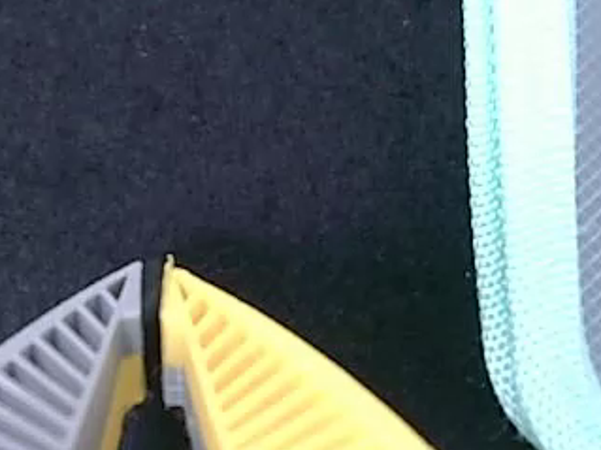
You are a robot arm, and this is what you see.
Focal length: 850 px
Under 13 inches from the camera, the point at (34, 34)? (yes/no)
Yes

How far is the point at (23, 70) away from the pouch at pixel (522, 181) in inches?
About 4 inches

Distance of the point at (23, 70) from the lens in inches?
About 6 inches

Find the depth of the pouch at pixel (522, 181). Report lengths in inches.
About 6 inches

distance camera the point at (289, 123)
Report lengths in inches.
About 6 inches

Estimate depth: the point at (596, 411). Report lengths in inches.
About 6 inches

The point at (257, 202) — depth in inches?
About 6 inches

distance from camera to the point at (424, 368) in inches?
About 6 inches

